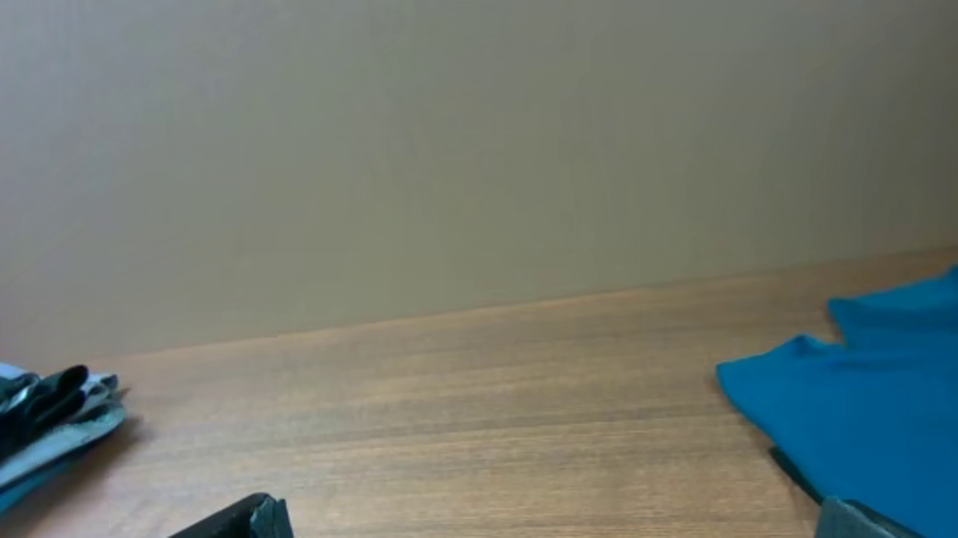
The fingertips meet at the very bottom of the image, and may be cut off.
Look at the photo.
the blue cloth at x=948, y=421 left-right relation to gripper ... right
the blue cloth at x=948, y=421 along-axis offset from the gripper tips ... 22 centimeters
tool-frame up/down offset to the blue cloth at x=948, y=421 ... down 14 centimeters
